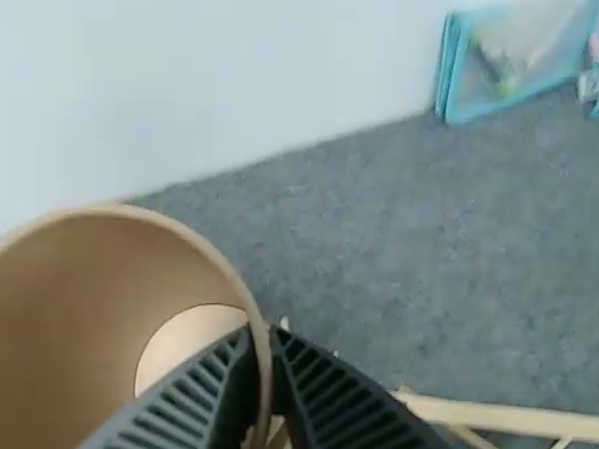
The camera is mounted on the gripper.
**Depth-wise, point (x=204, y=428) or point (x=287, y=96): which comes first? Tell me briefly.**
Of point (x=204, y=428) and point (x=287, y=96), the lower depth value goes to point (x=204, y=428).

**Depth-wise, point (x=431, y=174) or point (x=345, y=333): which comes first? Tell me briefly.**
Of point (x=431, y=174) and point (x=345, y=333), the lower depth value goes to point (x=345, y=333).

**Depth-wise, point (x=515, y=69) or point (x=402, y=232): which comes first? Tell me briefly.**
Of point (x=515, y=69) and point (x=402, y=232), the lower depth value goes to point (x=402, y=232).

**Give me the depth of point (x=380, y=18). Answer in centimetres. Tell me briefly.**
Seen from the camera, point (x=380, y=18) lies at a depth of 55.8 cm.

